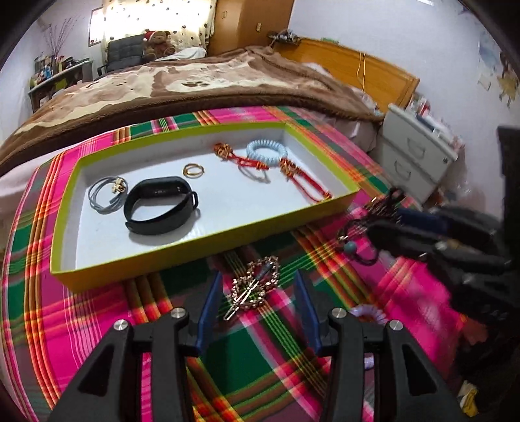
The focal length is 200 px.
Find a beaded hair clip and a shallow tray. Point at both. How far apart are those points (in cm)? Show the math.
Beaded hair clip: at (255, 287), depth ≈ 13.8 cm
Shallow tray: at (169, 260), depth ≈ 12.5 cm
Difference across the image ≈ 6.2 cm
Depth difference = 13.8 - 12.5 = 1.3 cm
Distance = sqrt(difference across the image^2 + depth difference^2) = sqrt(6.2^2 + 1.3^2) = 6.3 cm
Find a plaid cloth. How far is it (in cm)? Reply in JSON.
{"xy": [97, 312], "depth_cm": 10.0}
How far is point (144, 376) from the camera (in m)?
0.083
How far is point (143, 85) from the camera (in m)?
0.629
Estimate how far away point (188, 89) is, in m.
0.600
